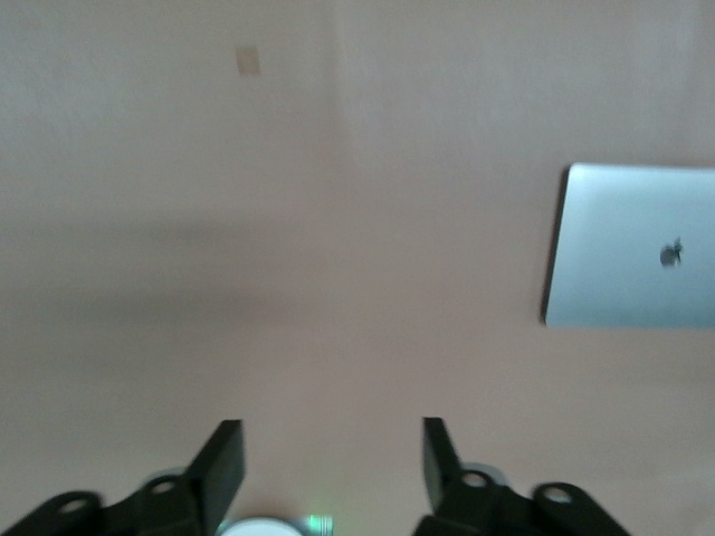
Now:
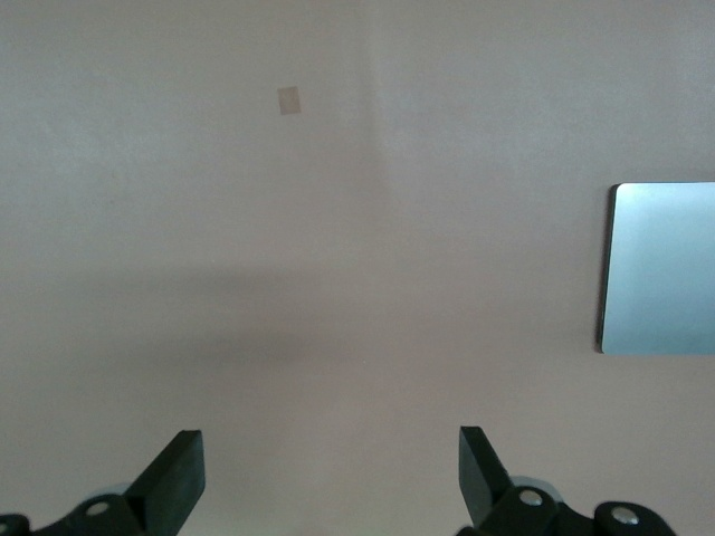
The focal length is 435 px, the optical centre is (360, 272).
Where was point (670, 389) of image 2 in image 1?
[603, 357]
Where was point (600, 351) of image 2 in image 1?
[544, 323]
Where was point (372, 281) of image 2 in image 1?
[330, 252]
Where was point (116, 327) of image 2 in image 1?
[63, 292]
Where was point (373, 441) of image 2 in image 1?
[328, 405]
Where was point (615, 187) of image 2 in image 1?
[568, 167]
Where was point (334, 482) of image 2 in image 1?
[290, 443]
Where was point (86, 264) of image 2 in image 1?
[27, 225]
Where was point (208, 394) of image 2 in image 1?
[163, 360]
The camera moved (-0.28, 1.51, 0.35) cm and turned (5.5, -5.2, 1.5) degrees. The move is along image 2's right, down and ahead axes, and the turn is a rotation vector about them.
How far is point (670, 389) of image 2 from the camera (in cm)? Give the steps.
In image 1: (603, 357)
Lens distortion: small
Without the rotation = (603, 357) rotated by (-5.5, 5.2, -1.5) degrees = (668, 400)
Parallax in y = 400 - 389 = 11 px
Pixels from centre = 400 - 272 = 128 px
Depth = (focal length × move down - pixels from centre × move ahead) / parallax = (435 × 1.51 - 128 × 0.35) / 11 = (656.85 - 44.8) / 11 = 612.05 / 11 = 55.6 cm
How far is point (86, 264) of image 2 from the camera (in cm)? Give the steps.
In image 1: (27, 225)
Lens distortion: small
Without the rotation = (27, 225) rotated by (-5.5, 5.2, -1.5) degrees = (87, 276)
Parallax in y = 276 - 264 = 12 px
Pixels from centre = 276 - 272 = 4 px
Depth = (focal length × move down - pixels from centre × move ahead) / parallax = (435 × 1.51 - 4 × 0.35) / 12 = (656.85 - 1.4) / 12 = 655.45 / 12 = 54.6 cm
